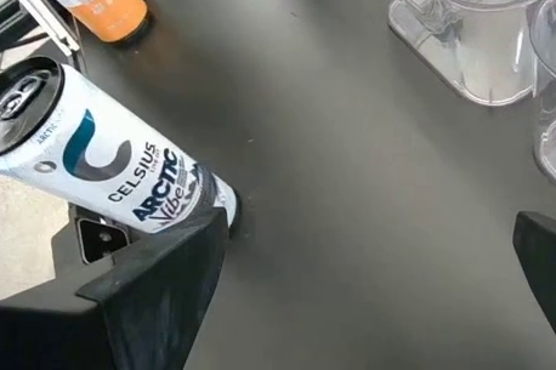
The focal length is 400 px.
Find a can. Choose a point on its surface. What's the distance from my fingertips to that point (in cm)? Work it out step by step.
Where the fingertips would meet: pixel (373, 221), depth ≈ 10.9 cm
Can: pixel (49, 134), depth ≈ 16.7 cm
Ahead = object depth - fingertip depth = 16.7 - 10.9 = 5.8 cm
Right of the fingertips ≈ -13.3 cm
Down from the fingertips ≈ -2.7 cm
Total distance = √(ahead² + right² + down²) = √(5.8² + (-13.3)² + (-2.7)²) = 14.8 cm
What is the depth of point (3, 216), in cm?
38.3
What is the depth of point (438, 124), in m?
0.283
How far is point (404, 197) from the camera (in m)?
0.266
